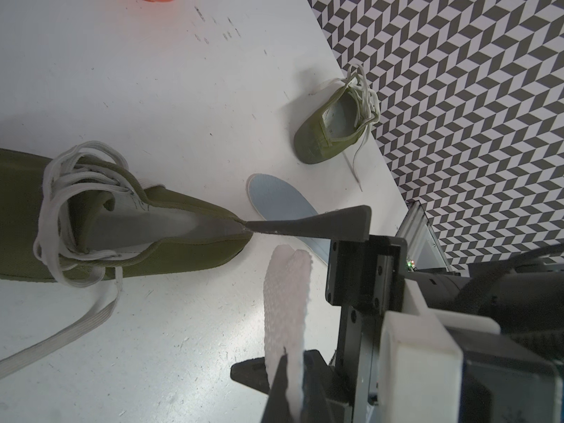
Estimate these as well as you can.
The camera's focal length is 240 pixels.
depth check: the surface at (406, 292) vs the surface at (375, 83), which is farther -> surface at (375, 83)
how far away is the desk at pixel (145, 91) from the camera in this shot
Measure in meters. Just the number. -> 0.304
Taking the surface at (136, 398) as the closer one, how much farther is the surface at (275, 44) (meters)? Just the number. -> 0.249
